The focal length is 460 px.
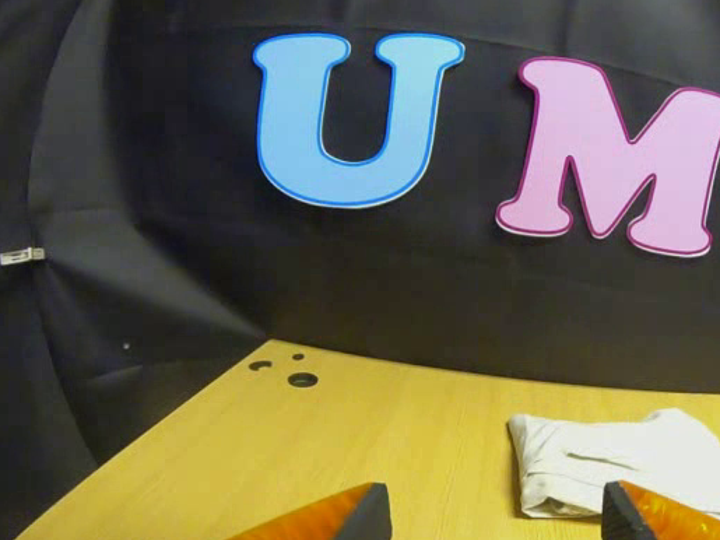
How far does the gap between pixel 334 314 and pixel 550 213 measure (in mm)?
447

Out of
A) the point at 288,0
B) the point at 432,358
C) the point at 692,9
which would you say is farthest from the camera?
the point at 432,358

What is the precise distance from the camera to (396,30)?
59.1 cm

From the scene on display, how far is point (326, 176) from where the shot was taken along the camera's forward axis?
705mm

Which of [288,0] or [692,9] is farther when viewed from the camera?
[288,0]

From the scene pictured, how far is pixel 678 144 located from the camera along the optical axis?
503 millimetres

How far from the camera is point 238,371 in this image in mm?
823

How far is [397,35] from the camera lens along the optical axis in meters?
0.592

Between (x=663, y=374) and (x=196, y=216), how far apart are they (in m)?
0.951

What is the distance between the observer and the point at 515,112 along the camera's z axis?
1.918 feet

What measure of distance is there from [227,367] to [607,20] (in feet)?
3.336

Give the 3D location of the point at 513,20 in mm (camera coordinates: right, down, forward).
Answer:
(190, -418, 530)

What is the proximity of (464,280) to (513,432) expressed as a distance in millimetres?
290

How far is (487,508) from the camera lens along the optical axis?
45.7 cm

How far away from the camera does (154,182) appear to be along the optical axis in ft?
2.704

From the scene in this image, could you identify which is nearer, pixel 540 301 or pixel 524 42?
pixel 524 42

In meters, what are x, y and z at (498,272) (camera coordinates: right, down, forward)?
(0.221, 0.003, 0.691)

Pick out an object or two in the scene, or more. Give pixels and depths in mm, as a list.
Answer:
- wooden table (389, 448): 596 mm
- white trousers (620, 462): 441 mm
